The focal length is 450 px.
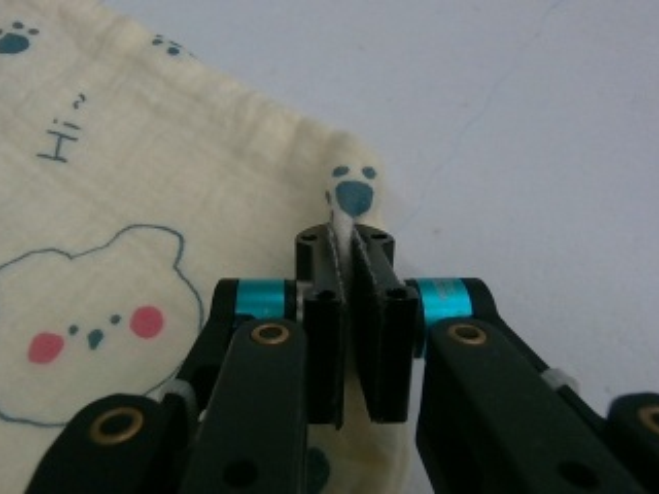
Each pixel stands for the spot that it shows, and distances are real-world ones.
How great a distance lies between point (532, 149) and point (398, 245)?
0.169 ft

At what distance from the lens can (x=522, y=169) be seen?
13.0 cm

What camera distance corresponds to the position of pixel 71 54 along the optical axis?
0.141 meters

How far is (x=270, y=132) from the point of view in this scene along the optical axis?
0.131 metres

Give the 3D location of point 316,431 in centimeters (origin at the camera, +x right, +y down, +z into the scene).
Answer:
(-0.3, 3.6, 8.6)

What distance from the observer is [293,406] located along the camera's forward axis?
0.055 meters

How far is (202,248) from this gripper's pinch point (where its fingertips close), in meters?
0.034

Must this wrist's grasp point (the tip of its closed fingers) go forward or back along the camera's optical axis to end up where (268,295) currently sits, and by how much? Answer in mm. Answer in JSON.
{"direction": "back", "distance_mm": 31}

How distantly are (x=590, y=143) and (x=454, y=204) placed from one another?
0.047 metres

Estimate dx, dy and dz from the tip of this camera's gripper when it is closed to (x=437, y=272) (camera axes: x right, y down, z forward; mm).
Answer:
(27, 0, 3)

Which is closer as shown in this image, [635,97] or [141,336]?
[141,336]

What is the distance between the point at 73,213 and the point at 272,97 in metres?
0.067

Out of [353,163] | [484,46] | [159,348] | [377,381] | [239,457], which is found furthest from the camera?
[484,46]

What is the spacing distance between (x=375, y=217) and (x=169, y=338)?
5.9cm

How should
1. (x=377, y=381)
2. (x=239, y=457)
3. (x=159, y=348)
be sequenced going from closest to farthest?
(x=239, y=457)
(x=377, y=381)
(x=159, y=348)

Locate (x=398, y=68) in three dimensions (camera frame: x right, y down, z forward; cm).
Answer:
(2.2, -5.7, 14.4)

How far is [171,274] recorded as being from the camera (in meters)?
0.111

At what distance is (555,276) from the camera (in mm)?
117

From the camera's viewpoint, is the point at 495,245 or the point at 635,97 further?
the point at 635,97

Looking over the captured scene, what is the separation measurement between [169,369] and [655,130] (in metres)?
0.152

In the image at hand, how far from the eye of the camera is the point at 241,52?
0.145 meters

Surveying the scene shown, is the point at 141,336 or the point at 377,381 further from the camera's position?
the point at 141,336

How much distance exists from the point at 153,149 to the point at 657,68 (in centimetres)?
15.9

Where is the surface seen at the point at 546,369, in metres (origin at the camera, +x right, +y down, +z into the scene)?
(0.032, 0.018, 0.070)

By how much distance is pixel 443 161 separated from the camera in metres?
0.130

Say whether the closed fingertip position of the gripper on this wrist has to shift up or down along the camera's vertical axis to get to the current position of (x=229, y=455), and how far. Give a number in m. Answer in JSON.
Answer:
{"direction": "down", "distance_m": 0.016}

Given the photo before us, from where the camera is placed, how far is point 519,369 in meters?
0.064
